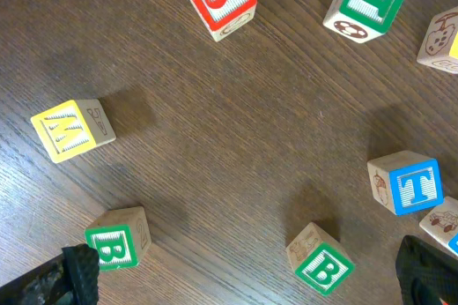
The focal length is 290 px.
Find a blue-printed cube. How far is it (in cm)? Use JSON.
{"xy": [403, 173], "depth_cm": 17.4}
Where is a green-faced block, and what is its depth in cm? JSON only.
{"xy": [321, 264], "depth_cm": 18.7}
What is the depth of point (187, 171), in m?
0.206
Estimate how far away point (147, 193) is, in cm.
20.9
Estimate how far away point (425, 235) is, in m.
0.216
